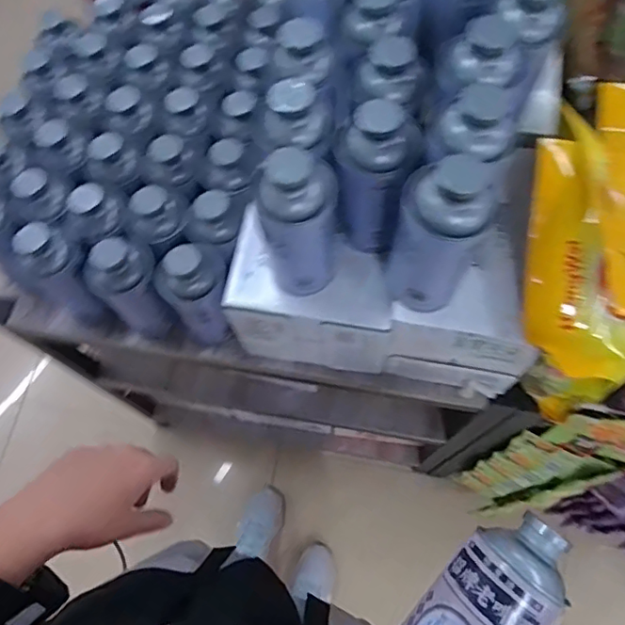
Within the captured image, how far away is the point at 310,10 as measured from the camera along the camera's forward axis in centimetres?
63.4

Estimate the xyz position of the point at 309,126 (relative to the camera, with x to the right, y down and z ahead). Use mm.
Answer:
(-3, -186, 549)

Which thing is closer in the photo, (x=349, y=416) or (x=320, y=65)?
(x=320, y=65)

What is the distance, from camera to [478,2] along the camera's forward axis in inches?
23.85

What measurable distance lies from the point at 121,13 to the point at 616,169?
2.481 feet

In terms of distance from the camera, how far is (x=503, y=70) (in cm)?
52.1

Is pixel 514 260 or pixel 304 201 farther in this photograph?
pixel 514 260

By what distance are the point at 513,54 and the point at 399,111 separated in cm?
11.7

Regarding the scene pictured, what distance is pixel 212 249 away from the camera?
667 millimetres

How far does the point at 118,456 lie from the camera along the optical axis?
488 millimetres

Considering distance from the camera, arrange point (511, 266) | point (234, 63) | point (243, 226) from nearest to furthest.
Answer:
point (511, 266), point (243, 226), point (234, 63)

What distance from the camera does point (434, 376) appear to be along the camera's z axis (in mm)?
744

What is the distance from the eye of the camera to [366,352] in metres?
0.711

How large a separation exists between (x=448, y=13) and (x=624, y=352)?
1.397ft

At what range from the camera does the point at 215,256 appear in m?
0.670

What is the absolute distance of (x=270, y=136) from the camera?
22.10 inches

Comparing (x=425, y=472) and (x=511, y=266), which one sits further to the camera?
(x=425, y=472)

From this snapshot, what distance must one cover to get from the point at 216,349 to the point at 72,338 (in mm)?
249

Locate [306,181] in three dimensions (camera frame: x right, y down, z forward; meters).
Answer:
(-0.006, -0.121, 0.504)

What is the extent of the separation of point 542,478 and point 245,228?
661mm

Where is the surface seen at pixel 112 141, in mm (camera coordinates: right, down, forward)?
(-266, -228, 730)

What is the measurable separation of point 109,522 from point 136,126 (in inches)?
21.76

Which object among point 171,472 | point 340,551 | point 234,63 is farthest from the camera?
point 340,551
